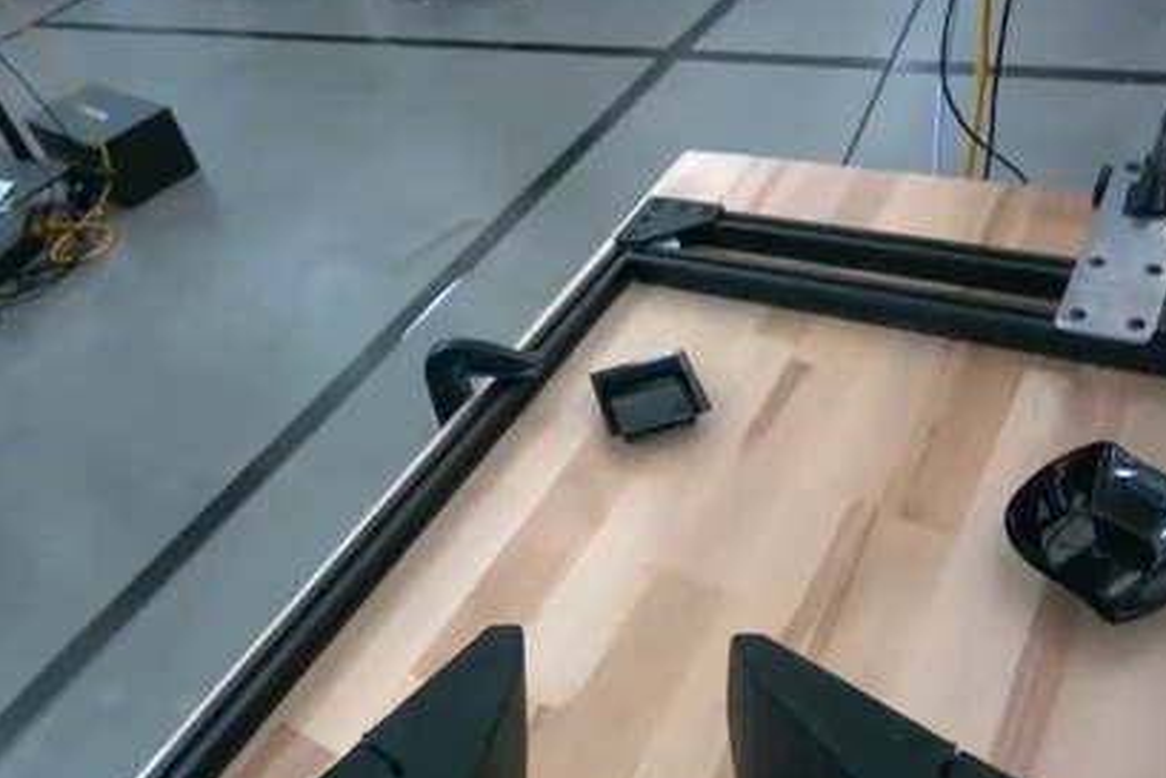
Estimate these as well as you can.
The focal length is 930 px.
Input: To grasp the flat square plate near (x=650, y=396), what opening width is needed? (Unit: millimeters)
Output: 61 millimeters
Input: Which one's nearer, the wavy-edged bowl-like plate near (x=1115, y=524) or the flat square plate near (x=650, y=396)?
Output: the wavy-edged bowl-like plate
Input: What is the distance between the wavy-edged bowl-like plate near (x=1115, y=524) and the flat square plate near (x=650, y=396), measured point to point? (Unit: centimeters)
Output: 25.8 centimeters
